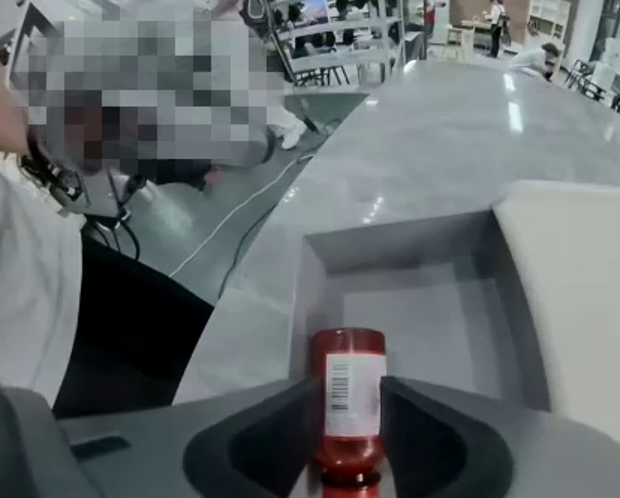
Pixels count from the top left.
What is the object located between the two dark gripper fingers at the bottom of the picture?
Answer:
It is a red bottle with a white barcode label.
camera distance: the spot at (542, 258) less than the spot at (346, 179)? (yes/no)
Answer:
yes
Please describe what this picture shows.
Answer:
A gripper holds an item at a shallow grey box on a glossy grey table, with people and furniture visible in the room beyond.
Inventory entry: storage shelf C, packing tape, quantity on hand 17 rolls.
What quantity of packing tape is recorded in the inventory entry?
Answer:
17 rolls.
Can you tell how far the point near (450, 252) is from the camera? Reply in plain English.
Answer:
About 14.5 centimetres.
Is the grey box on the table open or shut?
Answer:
Open.
